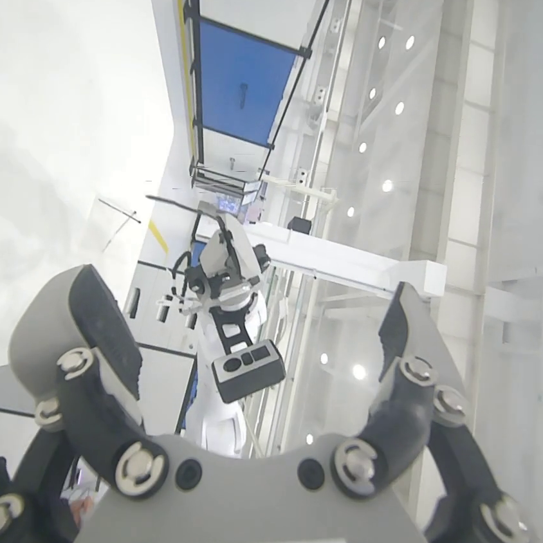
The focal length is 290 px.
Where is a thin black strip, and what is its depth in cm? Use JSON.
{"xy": [302, 51], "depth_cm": 221.9}
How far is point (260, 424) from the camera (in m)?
5.461
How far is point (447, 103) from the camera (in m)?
4.083
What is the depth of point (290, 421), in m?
5.414
